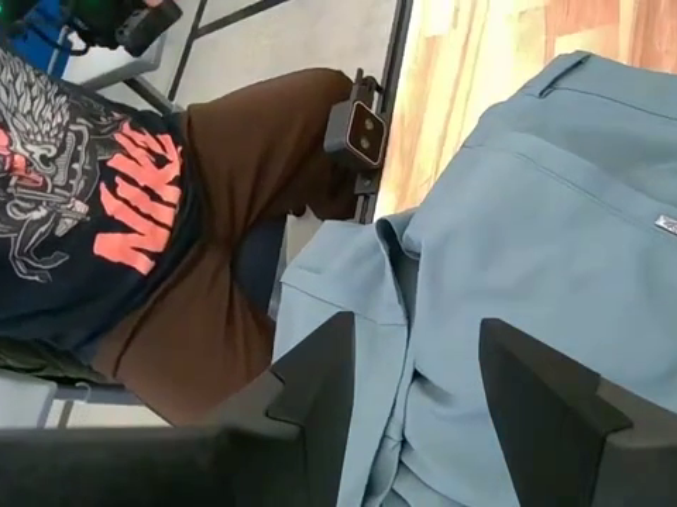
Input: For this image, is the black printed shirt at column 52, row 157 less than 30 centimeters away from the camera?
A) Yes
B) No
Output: B
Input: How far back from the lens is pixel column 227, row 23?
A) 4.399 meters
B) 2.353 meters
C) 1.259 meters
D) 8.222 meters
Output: B
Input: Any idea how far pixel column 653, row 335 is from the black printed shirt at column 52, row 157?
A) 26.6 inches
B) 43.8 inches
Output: A
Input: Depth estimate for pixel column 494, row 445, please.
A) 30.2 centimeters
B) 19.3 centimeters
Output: B
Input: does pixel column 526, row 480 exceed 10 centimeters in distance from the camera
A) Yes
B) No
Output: B
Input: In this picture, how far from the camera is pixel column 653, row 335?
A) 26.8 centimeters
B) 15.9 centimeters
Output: B
